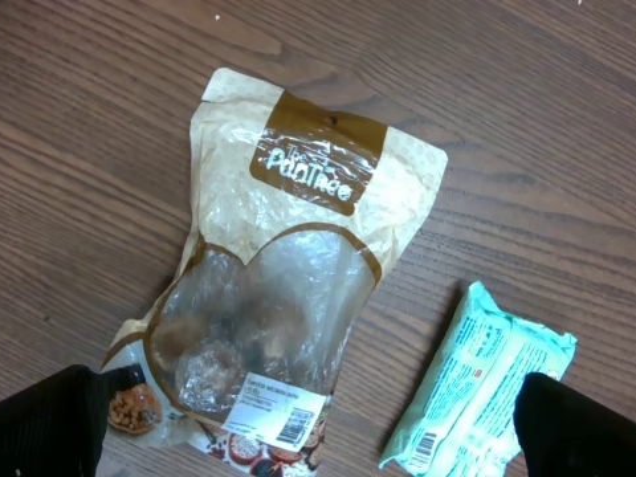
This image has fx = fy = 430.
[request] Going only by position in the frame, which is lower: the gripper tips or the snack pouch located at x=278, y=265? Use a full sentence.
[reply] The gripper tips are lower in the frame.
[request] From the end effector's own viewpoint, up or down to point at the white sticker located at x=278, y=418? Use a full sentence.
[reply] To point straight at the white sticker located at x=278, y=418, the robot's hand shifts in its camera picture down.
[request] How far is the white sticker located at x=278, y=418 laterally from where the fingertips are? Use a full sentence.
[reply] To line the gripper up with the white sticker located at x=278, y=418, it needs to move 1.5 centimeters left.
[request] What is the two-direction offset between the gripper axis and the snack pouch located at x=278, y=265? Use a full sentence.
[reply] Aligning the claw with the snack pouch located at x=278, y=265 in the gripper's frame takes 1.6 centimeters left and 4.9 centimeters down.
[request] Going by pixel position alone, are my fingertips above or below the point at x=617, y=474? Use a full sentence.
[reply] The fingertips appear above the point at x=617, y=474 in the picture.
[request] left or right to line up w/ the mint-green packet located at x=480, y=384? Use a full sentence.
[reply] From the hand's current position, the mint-green packet located at x=480, y=384 is to the right.
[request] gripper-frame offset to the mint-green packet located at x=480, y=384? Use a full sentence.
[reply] The hand-frame displacement from the fingertips to the mint-green packet located at x=480, y=384 is 10.4 centimeters right, 11.9 centimeters down and 12.2 centimeters forward.
